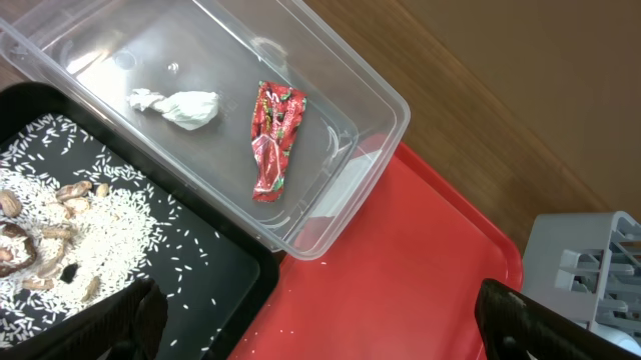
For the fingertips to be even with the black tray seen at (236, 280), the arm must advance 172 mm.
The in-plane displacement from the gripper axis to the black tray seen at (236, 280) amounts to 82 mm left and 156 mm down.
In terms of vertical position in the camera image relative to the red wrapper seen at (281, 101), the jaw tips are further down.
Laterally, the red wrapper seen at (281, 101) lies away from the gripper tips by 44 mm left.
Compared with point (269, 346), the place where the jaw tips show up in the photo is higher.
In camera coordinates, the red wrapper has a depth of 364 mm.
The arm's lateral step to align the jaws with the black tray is 82 mm left.
